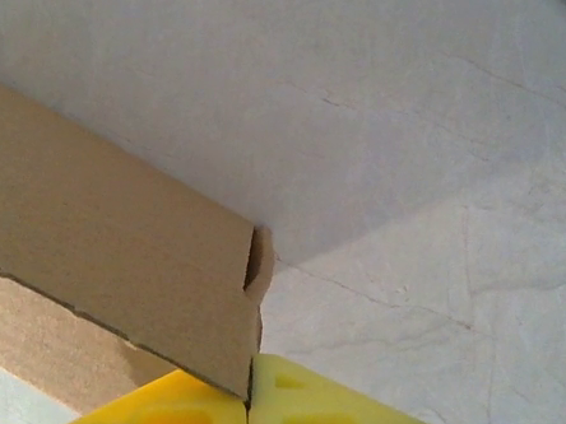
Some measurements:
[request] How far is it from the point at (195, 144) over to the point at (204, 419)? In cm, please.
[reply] 18.8 cm
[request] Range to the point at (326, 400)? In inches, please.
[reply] 2.9 in
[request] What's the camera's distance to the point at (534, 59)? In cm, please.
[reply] 23.4 cm
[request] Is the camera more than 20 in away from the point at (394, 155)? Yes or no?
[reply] no
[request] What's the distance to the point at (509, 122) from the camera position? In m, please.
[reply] 0.238 m
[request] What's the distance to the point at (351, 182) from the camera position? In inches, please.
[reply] 9.6 in
